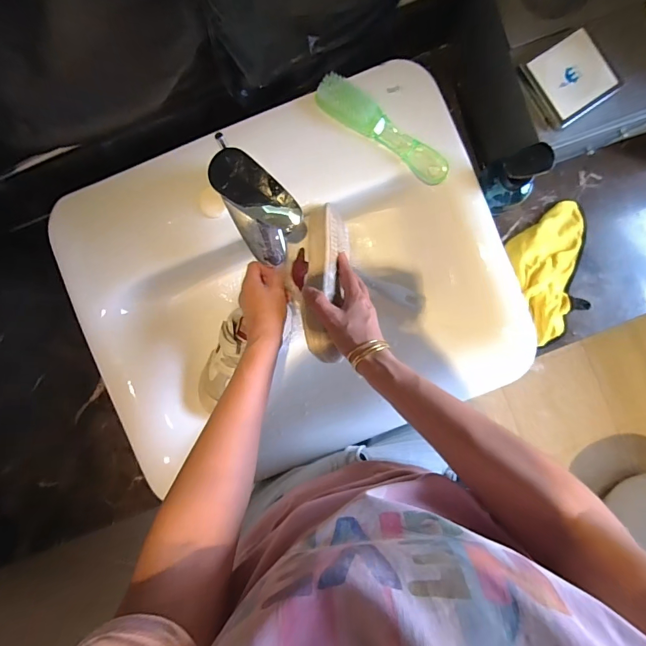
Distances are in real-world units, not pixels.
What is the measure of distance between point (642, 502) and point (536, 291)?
0.921 meters

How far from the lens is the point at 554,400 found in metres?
1.276

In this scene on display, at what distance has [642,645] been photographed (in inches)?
6.54

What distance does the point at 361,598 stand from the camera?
0.181m

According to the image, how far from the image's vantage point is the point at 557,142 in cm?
45.1

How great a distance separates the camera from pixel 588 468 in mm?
1306

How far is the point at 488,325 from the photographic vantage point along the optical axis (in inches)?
19.84

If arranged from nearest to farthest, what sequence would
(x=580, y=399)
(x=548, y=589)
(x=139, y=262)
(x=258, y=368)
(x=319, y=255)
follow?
(x=548, y=589), (x=258, y=368), (x=319, y=255), (x=139, y=262), (x=580, y=399)

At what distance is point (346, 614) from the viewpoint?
0.178 metres

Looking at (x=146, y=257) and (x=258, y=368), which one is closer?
(x=258, y=368)

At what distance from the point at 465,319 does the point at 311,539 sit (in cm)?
35.8

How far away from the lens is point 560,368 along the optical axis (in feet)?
4.158

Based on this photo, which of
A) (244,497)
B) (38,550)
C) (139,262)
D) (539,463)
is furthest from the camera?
(38,550)

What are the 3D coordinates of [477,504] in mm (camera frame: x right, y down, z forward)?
(134, 157, 332)

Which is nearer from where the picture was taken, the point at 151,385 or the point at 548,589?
the point at 548,589

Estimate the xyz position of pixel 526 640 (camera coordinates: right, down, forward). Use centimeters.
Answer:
(8.6, 13.4, 16.2)

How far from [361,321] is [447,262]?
0.717ft

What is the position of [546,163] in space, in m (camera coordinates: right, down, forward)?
(0.242, -0.173, 0.416)

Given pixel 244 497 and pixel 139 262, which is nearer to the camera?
pixel 244 497

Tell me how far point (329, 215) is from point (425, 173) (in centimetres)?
14.6

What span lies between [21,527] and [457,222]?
0.855 m

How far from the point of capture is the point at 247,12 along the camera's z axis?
35.9 centimetres
